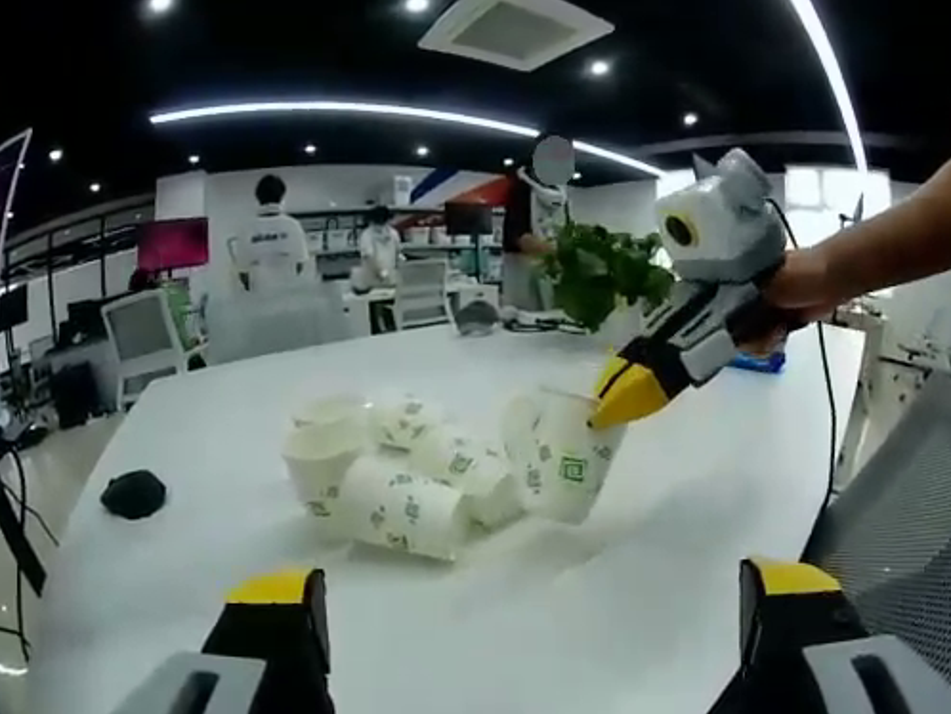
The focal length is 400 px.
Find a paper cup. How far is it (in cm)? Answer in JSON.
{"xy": [447, 453], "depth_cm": 31.9}
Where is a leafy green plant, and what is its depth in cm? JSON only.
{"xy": [600, 266], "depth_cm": 82.8}
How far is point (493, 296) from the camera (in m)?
3.353
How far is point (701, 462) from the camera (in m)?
0.413
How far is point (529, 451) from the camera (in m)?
0.262
